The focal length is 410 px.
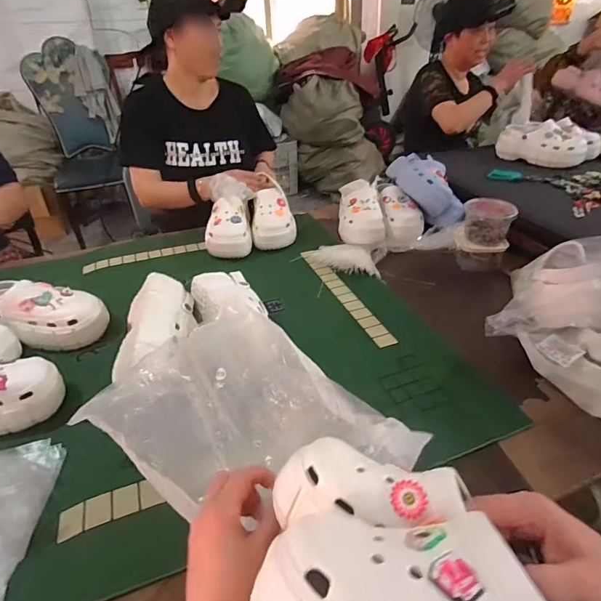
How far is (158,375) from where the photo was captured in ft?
1.70

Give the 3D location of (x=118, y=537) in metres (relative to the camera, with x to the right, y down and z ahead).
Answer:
(-0.210, 0.274, 0.492)

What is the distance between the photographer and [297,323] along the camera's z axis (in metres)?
0.84

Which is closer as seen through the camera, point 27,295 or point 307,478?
point 307,478

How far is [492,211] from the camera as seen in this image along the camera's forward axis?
39.30 inches

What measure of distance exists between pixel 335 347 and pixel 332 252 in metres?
0.35

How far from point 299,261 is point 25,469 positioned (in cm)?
70.5

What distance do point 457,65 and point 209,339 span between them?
1643 millimetres

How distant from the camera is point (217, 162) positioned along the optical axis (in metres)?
1.34

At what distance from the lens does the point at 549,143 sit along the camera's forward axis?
134.4 cm

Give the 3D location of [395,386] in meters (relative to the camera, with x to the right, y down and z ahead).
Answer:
(0.160, 0.142, 0.688)

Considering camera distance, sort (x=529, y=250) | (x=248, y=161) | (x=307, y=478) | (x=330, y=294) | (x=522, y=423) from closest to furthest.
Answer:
(x=307, y=478) < (x=522, y=423) < (x=330, y=294) < (x=529, y=250) < (x=248, y=161)

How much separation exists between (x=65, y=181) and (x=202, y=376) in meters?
2.44

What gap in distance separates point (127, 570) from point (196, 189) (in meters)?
0.95

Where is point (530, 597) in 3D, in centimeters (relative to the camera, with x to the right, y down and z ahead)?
(12.6, 16.2, 22.7)

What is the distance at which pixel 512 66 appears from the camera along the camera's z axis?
4.857ft

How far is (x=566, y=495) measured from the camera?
1.777 ft

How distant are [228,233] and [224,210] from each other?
0.08 metres

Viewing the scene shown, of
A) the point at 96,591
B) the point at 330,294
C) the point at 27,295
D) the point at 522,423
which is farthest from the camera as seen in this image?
the point at 330,294

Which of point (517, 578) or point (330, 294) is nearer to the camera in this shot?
point (517, 578)

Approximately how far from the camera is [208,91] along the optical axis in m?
1.29

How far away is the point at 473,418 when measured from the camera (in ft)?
2.07

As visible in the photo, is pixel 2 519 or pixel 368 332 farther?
pixel 368 332
